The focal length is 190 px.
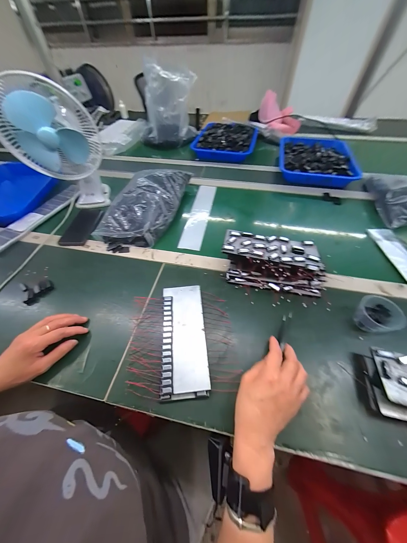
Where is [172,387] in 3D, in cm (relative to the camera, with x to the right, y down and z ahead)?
(-5.0, 18.7, 30.5)

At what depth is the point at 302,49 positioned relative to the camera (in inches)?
46.17

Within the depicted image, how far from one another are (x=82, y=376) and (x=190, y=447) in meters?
0.325

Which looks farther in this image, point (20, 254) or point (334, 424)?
point (20, 254)

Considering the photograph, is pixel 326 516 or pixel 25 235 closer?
pixel 25 235

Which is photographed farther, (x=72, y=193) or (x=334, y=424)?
(x=72, y=193)

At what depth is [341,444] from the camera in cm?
27.0

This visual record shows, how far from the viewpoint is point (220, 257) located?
488mm

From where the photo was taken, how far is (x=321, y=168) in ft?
2.267

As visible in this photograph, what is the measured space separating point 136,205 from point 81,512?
532mm

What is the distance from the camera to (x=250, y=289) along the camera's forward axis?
422mm

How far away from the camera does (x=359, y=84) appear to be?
133.6 centimetres

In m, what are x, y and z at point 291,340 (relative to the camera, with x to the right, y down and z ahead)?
(0.169, 0.132, 0.363)

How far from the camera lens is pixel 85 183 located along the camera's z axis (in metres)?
0.605

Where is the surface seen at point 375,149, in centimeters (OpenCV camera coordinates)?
(86.5, -61.3, 95.3)

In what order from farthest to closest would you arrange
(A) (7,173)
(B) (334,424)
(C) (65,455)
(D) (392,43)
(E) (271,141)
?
(D) (392,43) → (E) (271,141) → (A) (7,173) → (B) (334,424) → (C) (65,455)

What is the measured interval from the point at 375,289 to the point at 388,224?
28.6cm

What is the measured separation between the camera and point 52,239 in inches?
20.93

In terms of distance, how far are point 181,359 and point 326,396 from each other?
9.71 inches

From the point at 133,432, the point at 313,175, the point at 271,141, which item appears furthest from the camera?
the point at 271,141

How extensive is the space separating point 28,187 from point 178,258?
30.17 inches

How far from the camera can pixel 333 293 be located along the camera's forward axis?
0.417 m

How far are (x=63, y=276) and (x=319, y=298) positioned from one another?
0.590 meters
